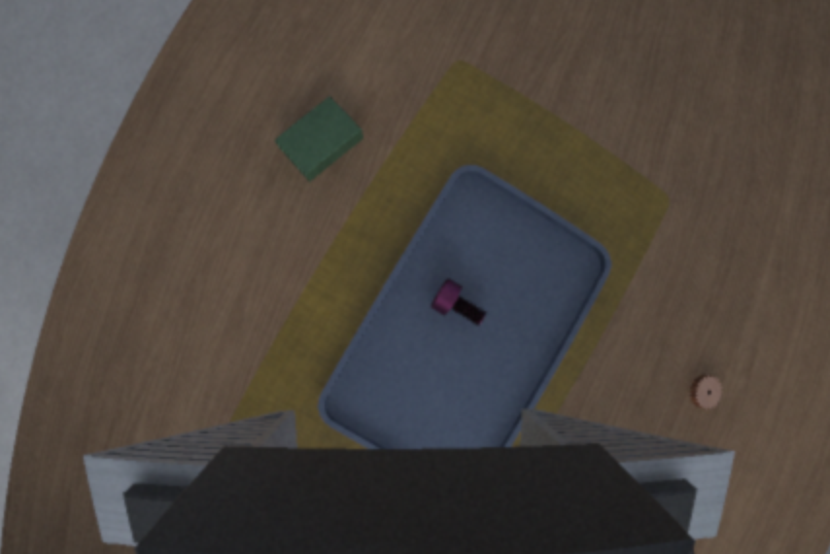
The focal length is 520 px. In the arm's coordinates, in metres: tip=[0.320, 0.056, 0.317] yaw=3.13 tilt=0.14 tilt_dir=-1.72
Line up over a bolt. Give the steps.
Bolt: at (459, 306)
Going straight down, the gripper lands at: (397, 358)
Error right in the image ≈ 0.053 m
Error up in the image ≈ 0.046 m
Image right, in the arm's axes = (cos(yaw), sin(yaw)) = (cos(3.13), sin(3.13)) = (-1.000, 0.012)
Image up, in the arm's axes = (-sin(yaw), cos(yaw)) = (-0.012, -1.000)
Move = error right × image right + error up × image up = 0.053 × (-1.000, 0.012) + 0.046 × (-0.012, -1.000) = (-0.054, -0.045) m
Target = tip + move = (0.320, 0.056) + (-0.054, -0.045) = (0.266, 0.011) m
Length of the move = √((-0.054)² + (-0.045)²) = 0.070 m
Lined up already (within 0.02 m)? 0.070 ≥ 0.02, so no
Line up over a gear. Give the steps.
Gear: at (706, 391)
Going straight down, the gripper lands at: (397, 358)
Error right in the image ≈ 0.310 m
Error up in the image ≈ -0.036 m
Image right, in the arm's axes = (cos(yaw), sin(yaw)) = (cos(3.13), sin(3.13)) = (-1.000, 0.012)
Image up, in the arm's axes = (-sin(yaw), cos(yaw)) = (-0.012, -1.000)
Move = error right × image right + error up × image up = 0.310 × (-1.000, 0.012) + (-0.036) × (-0.012, -1.000) = (-0.310, 0.040) m
Target = tip + move = (0.320, 0.056) + (-0.310, 0.040) = (0.010, 0.096) m
Length of the move = √((-0.310)² + 0.040²) = 0.313 m
Lined up already (within 0.02 m)? 0.313 ≥ 0.02, so no
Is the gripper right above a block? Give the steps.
Block: at (319, 138)
Going straight down, the gripper lands at: (397, 358)
Error right in the image ≈ -0.069 m
Error up in the image ≈ 0.195 m
Image right, in the arm's axes = (cos(yaw), sin(yaw)) = (cos(3.13), sin(3.13)) = (-1.000, 0.012)
Image up, in the arm's axes = (-sin(yaw), cos(yaw)) = (-0.012, -1.000)
Move = error right × image right + error up × image up = -0.069 × (-1.000, 0.012) + 0.195 × (-0.012, -1.000) = (0.067, -0.196) m
Target = tip + move = (0.320, 0.056) + (0.067, -0.196) = (0.387, -0.140) m
Length of the move = √(0.067² + (-0.196)²) = 0.207 m
Lined up (within 0.02 m)? 0.207 ≥ 0.02, so no
